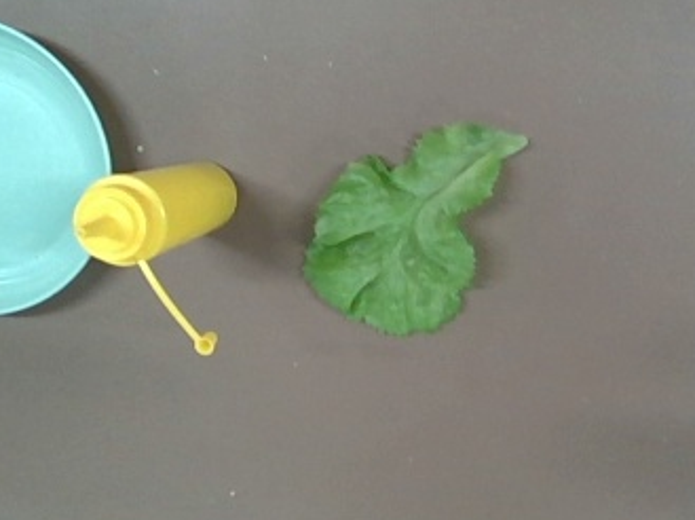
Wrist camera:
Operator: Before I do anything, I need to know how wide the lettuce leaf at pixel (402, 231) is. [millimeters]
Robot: The lettuce leaf at pixel (402, 231): about 98 millimeters.
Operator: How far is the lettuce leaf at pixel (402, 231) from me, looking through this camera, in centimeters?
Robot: Close to 54.5 centimeters.
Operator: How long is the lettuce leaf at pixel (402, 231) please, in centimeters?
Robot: Maybe 14.2 centimeters.
